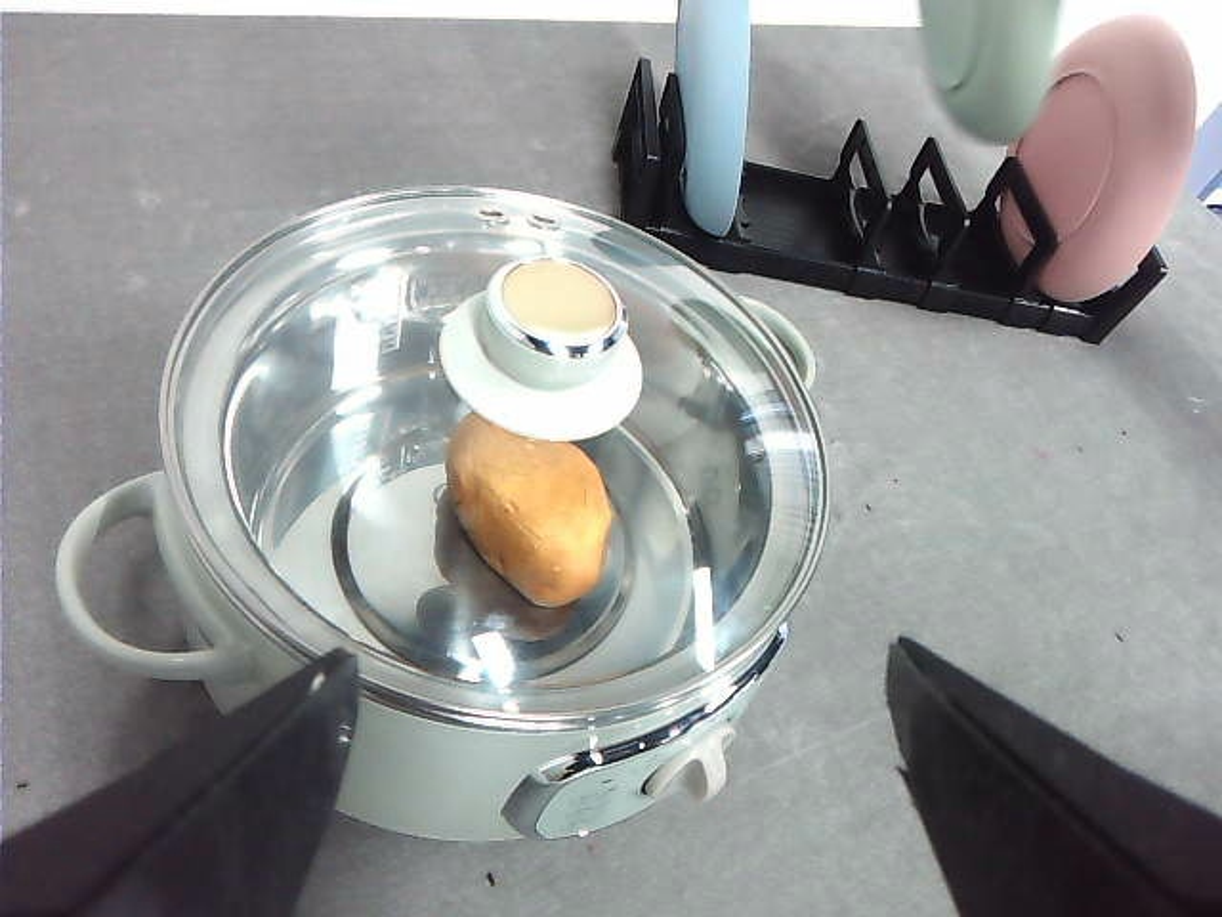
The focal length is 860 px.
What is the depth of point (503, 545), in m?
0.358
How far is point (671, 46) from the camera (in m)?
0.828
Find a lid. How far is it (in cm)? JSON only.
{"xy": [312, 402], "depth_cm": 36.6}
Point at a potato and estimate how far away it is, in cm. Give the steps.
Pixel: (531, 507)
Opposite edges: (448, 491), (605, 540)
Apparent size = sqrt((605 - 448)**2 + (540 - 491)**2) = 164 px
Actual size ~ 7.1 cm
Distance = focal length * actual size / apparent size = 860 * 7.1 / 164 = 37.2 cm
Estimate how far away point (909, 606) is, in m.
0.500
